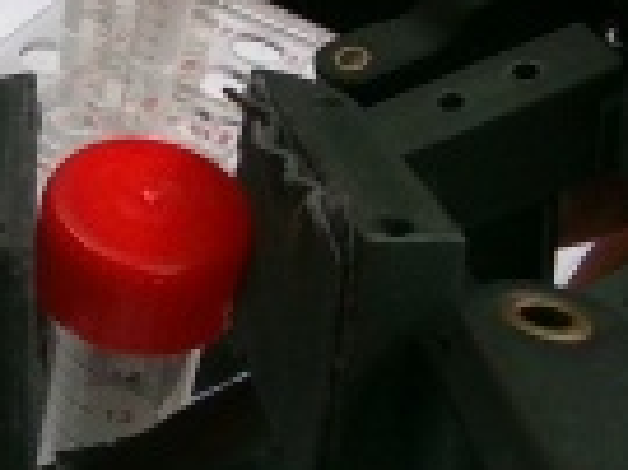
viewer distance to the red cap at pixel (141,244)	3.5 inches.
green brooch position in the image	No green brooch visible.
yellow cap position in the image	Not in view.
